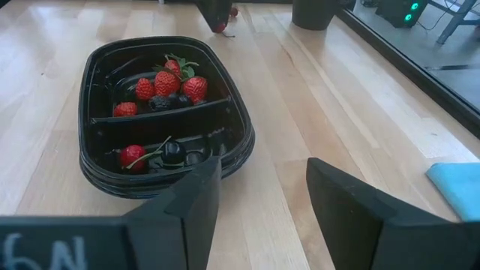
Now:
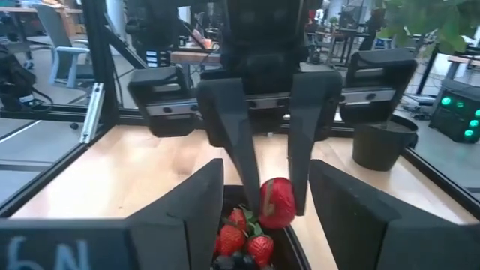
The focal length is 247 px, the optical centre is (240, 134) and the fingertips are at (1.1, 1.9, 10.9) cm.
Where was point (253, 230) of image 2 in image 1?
[186, 75]
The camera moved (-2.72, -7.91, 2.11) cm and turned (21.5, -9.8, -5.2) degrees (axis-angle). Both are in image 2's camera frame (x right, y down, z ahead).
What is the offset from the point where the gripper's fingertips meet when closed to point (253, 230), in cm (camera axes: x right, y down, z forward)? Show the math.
Same point in image 1: (186, 75)
Lens distortion: small
Corrected for the turn = (186, 75) rotated by (-21.5, 9.8, 5.2) degrees = (231, 167)
Shift in y = 167 − 230 = -63 px
Pixels from centre = 167 − 134 = 33 px
Depth = (focal length × move down − pixels from centre × move ahead) ÷ shift = (247 × (-7.91) − 33 × 2.11) ÷ (-63) = (-1953.77 − 69.63) ÷ (-63) = -2023.4 ÷ (-63) = 32.1 cm
Right of the camera = (x − centre x) × depth ÷ focal length = (253 − 240) × 32.1 ÷ 247 = 1.7 cm
Down from the camera = (y − centre y) × depth ÷ focal length = (230 − 134) × 32.1 ÷ 247 = 12.5 cm
Offset = (right, down, depth) − fingertips = (1.7, 12.5, 32.1) − (1.1, 1.9, 10.9) = (0.6, 10.6, 21.2) cm
Between the fingers? no
